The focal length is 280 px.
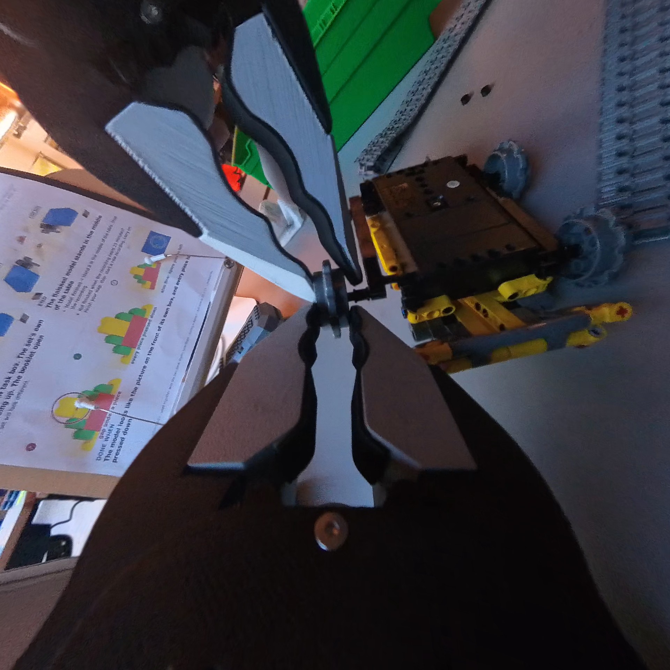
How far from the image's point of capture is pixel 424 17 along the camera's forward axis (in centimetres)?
31.2

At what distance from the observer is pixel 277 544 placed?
0.048m

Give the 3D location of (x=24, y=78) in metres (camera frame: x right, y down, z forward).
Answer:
(-0.088, -0.073, 0.080)

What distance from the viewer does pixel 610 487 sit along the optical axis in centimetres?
12.1

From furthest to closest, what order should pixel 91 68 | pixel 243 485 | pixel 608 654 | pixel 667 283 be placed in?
pixel 667 283 → pixel 91 68 → pixel 243 485 → pixel 608 654

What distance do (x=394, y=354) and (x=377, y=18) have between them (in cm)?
40.5

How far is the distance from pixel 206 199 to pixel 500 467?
124mm

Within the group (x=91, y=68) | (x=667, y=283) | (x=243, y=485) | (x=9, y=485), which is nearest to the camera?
(x=243, y=485)

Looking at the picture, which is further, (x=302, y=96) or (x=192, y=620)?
(x=302, y=96)

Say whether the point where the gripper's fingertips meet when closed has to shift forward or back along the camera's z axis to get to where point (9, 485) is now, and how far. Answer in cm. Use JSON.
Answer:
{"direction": "forward", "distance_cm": 9.3}

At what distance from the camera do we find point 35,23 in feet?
0.247

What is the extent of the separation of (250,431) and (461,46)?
0.427 metres

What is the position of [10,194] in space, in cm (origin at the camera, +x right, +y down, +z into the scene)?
(-35.5, -15.4, 30.8)

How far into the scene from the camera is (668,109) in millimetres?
149

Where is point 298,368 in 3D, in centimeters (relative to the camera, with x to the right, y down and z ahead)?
(-1.2, 1.1, 9.2)

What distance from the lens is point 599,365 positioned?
13.7cm

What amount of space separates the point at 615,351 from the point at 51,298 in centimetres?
45.8

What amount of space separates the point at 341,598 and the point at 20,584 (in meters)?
0.418

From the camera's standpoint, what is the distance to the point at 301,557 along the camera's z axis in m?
0.047

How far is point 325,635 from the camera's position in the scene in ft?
0.129

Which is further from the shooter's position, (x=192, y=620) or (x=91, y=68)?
(x=91, y=68)

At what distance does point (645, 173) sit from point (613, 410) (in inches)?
4.87

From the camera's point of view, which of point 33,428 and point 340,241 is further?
point 33,428

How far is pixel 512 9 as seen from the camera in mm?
262

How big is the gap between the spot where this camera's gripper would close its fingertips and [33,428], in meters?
0.315

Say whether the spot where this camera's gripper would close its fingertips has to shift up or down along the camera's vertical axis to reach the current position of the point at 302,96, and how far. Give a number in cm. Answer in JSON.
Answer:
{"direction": "up", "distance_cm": 7.6}

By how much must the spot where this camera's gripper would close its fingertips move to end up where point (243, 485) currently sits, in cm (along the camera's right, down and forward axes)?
(-2.0, 4.9, -9.0)
